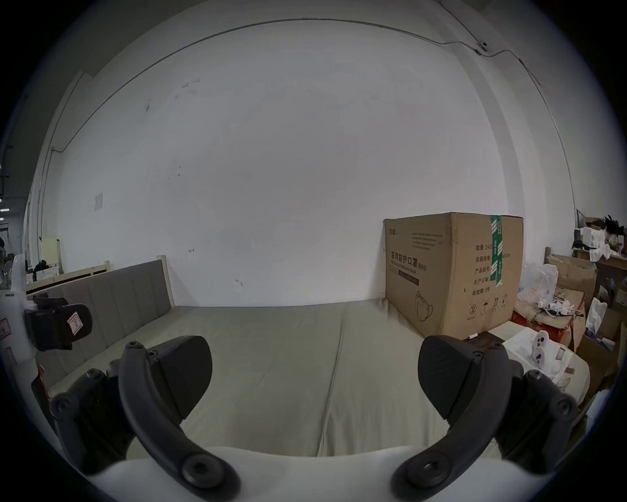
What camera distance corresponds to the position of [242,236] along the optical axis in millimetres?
1078

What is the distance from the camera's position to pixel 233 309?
3.519 feet

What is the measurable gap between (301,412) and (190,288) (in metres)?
1.131

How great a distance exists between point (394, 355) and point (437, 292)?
0.277 m

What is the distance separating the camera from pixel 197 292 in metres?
1.110

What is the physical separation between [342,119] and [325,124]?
0.122 meters

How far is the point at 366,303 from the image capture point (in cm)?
107.5

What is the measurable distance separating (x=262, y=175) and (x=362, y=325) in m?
0.995

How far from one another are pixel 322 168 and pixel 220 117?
84.2 centimetres

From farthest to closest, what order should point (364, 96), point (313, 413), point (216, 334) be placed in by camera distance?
point (364, 96)
point (216, 334)
point (313, 413)

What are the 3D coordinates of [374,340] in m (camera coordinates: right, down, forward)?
(0.246, 0.361, 0.673)

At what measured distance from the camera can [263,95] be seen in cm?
96.6

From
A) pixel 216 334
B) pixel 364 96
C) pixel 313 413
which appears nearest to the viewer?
pixel 313 413

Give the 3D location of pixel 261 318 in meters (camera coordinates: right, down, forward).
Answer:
(-0.284, 0.365, 0.938)

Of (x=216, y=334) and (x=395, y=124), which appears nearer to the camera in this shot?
(x=216, y=334)

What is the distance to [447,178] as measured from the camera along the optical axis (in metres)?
1.043

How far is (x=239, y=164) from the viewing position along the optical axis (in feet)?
3.367

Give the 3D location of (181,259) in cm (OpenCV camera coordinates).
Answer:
(-91.7, 5.8, 108.3)

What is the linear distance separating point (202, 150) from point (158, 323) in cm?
115.3

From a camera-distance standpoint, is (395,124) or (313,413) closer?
(313,413)

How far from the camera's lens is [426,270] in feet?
2.132

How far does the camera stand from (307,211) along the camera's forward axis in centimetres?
107.2

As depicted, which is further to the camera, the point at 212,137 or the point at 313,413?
the point at 212,137
